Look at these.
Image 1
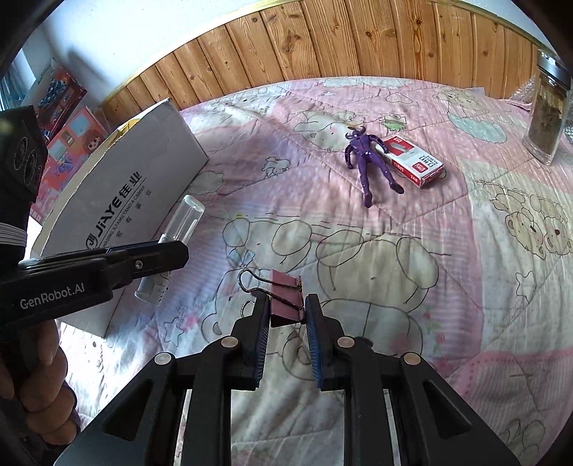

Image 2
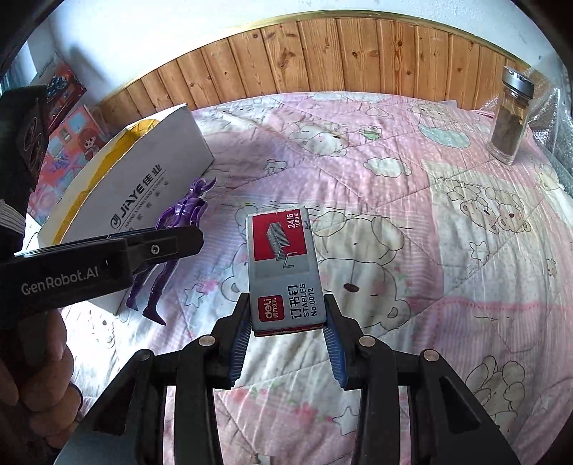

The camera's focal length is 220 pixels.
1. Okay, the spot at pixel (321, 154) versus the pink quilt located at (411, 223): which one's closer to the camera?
The pink quilt located at (411, 223)
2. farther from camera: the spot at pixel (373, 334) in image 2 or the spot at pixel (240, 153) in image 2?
The spot at pixel (240, 153) in image 2
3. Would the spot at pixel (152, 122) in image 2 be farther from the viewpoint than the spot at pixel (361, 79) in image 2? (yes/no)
No
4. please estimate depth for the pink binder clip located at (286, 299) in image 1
118 millimetres
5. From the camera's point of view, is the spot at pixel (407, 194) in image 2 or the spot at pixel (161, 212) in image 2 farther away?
The spot at pixel (161, 212) in image 2
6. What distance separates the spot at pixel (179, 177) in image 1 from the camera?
255 millimetres
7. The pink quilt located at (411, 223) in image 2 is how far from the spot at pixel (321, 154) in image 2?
159 millimetres
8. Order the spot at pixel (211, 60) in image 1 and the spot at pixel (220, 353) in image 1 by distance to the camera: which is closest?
The spot at pixel (220, 353) in image 1
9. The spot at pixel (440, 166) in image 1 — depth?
158 millimetres
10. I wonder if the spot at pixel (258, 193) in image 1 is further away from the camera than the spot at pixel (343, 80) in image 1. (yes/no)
No
